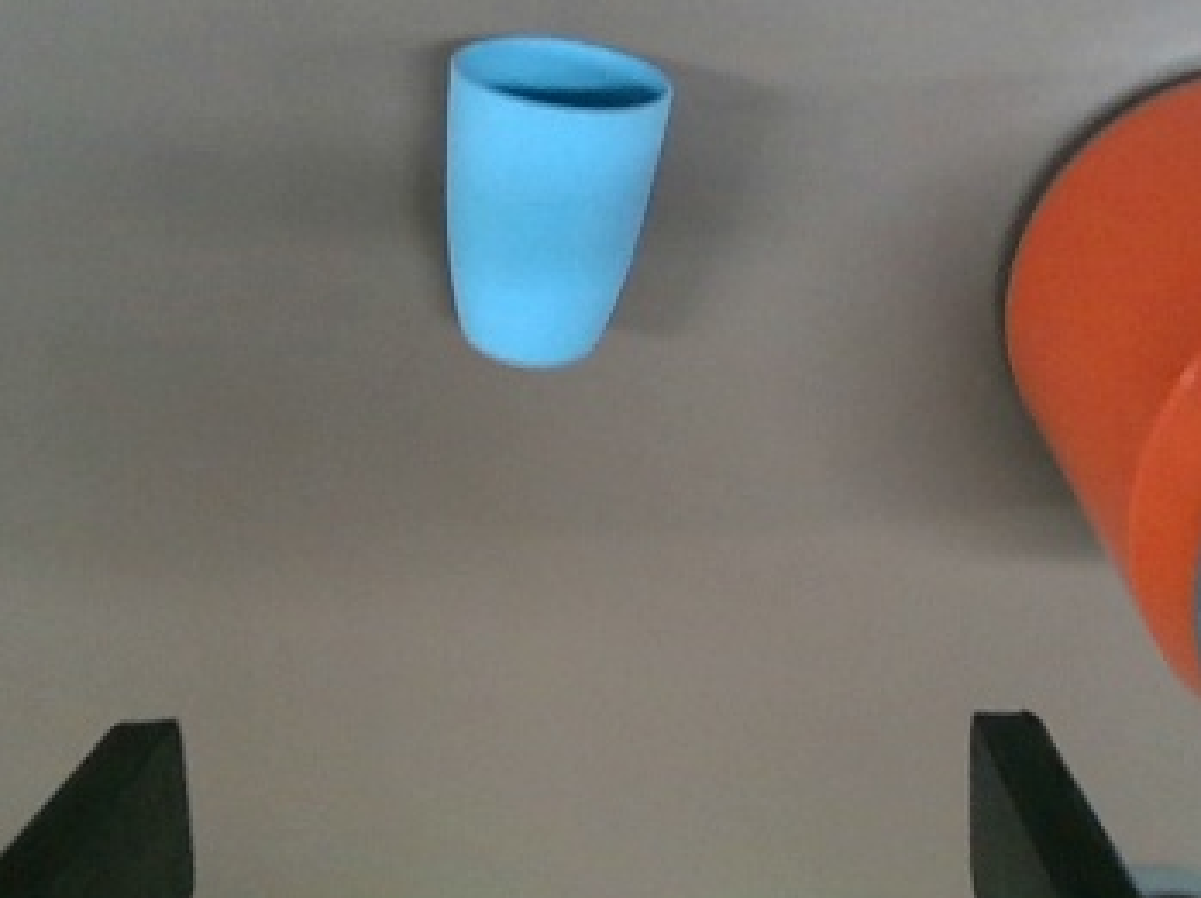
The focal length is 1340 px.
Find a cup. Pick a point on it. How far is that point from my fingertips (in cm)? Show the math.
Where the fingertips would meet: pixel (581, 738), depth ≈ 16.4 cm
Cup: pixel (559, 118), depth ≈ 43.1 cm
Ahead = object depth - fingertip depth = 43.1 - 16.4 = 26.7 cm
Right of the fingertips ≈ -2.5 cm
Down from the fingertips ≈ -10.3 cm
Straight-line distance = sqrt(ahead^2 + right^2 + down^2) = sqrt(26.7^2 + (-2.5)^2 + (-10.3)^2) = 28.7 cm
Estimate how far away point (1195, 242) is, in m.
0.39
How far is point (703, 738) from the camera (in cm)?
60.3
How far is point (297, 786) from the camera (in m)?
0.62
